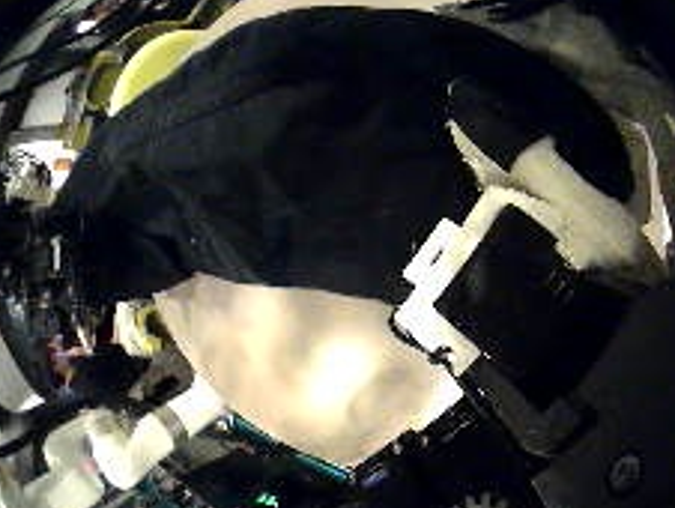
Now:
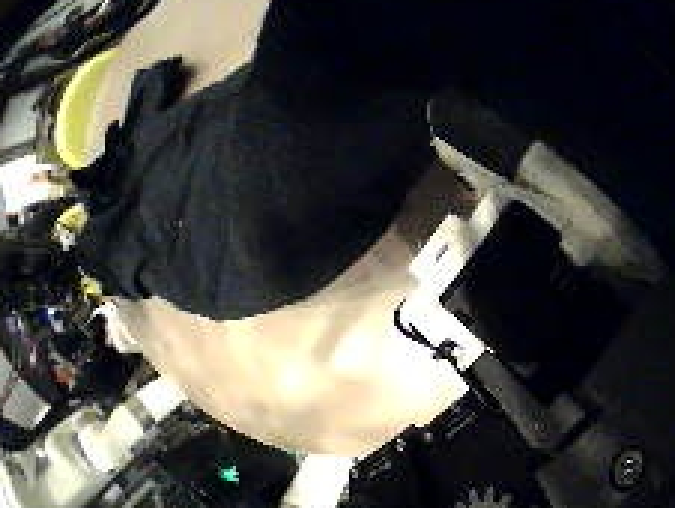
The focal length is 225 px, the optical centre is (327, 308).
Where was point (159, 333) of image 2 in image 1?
[227, 334]
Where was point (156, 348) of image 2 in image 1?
[213, 351]
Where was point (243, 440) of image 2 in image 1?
[288, 461]
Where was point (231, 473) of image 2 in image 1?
[272, 497]
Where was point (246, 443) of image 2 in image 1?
[291, 465]
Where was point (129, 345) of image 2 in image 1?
[139, 349]
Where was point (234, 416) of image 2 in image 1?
[309, 433]
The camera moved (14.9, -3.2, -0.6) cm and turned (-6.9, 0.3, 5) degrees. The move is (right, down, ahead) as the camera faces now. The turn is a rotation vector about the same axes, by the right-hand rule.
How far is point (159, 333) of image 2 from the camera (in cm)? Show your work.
Match in image 1: (227, 334)
Lens distortion: too large to triangulate
Depth ≈ 35.7 cm
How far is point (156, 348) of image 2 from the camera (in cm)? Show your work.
Match in image 1: (213, 351)
Lens distortion: too large to triangulate
Depth ≈ 39.1 cm
